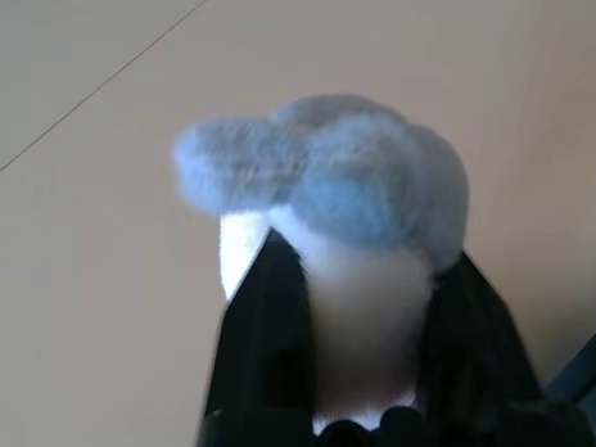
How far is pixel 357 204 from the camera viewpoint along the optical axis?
8.9cm

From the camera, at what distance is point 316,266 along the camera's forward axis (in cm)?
9.3

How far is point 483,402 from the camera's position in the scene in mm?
73

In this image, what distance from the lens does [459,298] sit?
0.294ft

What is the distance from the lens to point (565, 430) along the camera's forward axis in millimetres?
62

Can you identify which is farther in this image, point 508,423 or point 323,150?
point 323,150

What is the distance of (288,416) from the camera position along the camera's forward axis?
6.6 centimetres

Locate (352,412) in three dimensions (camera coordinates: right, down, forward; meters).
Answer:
(0.010, 0.036, 0.097)

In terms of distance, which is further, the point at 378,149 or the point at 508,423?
the point at 378,149

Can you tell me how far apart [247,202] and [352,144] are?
0.88 inches

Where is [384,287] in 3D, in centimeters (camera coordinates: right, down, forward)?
(1.6, 1.1, 9.2)

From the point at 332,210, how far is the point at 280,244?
0.59 inches

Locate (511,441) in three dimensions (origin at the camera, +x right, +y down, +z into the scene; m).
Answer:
(0.026, 0.026, 0.061)

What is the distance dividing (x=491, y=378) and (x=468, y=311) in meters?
0.01

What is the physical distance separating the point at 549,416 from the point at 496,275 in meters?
0.15

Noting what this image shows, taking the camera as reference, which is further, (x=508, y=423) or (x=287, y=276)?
(x=287, y=276)

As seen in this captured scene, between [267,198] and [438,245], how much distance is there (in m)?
0.03

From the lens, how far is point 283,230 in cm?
9.7

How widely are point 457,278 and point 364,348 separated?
0.02 metres

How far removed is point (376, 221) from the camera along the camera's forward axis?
9.0cm

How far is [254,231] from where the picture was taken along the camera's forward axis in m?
0.10
